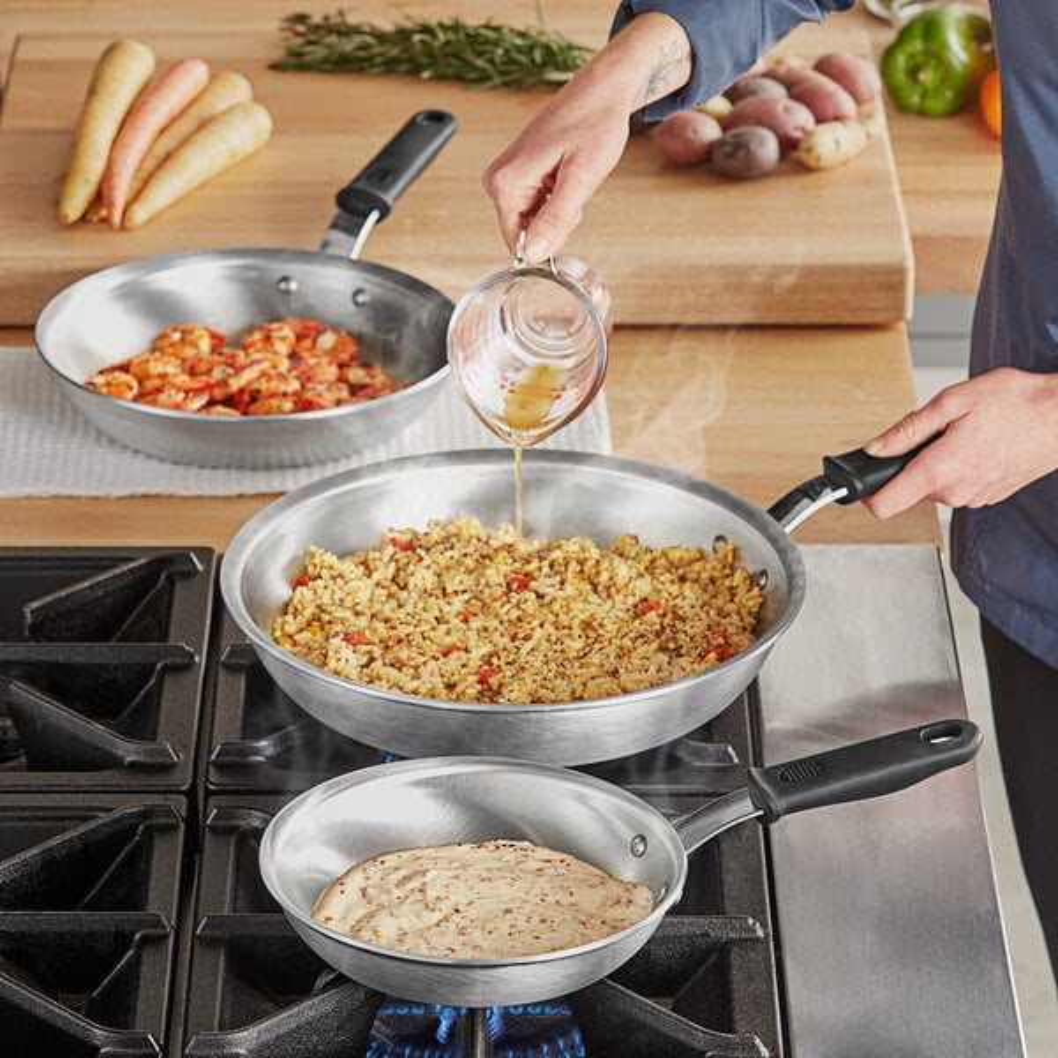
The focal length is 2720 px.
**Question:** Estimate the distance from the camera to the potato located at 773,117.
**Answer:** That's 6.2 feet.

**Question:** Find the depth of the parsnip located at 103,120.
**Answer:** I'd estimate 6.2 feet.

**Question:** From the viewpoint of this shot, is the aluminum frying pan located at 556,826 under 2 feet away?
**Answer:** no

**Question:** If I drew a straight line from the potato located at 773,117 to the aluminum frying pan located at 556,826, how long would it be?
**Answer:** I get 2.4 feet.

